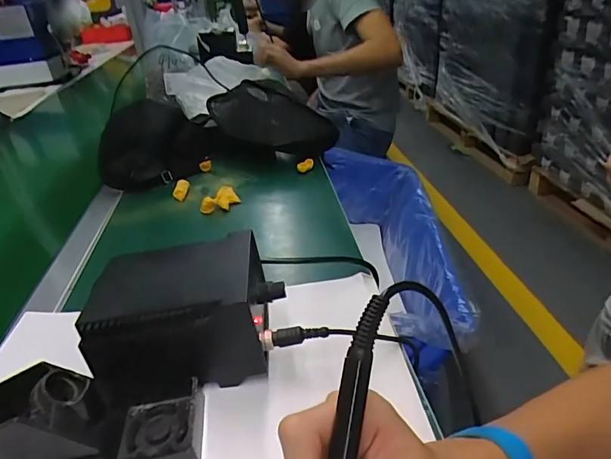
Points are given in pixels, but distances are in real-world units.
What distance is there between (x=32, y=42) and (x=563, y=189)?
1.893 metres

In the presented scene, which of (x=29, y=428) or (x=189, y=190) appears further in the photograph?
(x=189, y=190)

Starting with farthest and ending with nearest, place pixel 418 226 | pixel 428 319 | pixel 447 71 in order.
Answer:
pixel 447 71
pixel 418 226
pixel 428 319

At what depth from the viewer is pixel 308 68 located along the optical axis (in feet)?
3.625

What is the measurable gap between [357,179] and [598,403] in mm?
842

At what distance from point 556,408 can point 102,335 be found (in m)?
0.348

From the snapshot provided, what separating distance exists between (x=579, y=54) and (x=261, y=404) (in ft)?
4.759

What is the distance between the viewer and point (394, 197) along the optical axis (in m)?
1.202

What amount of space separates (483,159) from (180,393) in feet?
6.256

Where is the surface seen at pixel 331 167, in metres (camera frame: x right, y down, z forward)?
(0.062, -0.147, 1.062)

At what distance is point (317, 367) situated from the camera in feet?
1.311

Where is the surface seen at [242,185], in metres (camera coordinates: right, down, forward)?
(-0.103, -0.071, 0.725)

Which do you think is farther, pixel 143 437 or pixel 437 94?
pixel 437 94

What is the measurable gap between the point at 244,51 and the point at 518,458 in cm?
138.0

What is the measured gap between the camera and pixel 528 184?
172.1 cm

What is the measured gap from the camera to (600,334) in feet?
3.199

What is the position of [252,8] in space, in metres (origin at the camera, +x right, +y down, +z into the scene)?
(-0.228, -0.957, 1.928)

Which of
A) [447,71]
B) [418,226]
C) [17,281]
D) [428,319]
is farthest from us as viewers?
[447,71]

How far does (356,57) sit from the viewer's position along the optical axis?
3.695 ft

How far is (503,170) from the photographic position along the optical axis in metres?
1.817

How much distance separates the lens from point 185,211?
66.7 cm

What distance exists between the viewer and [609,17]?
1124 mm

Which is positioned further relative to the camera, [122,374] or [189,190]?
[189,190]
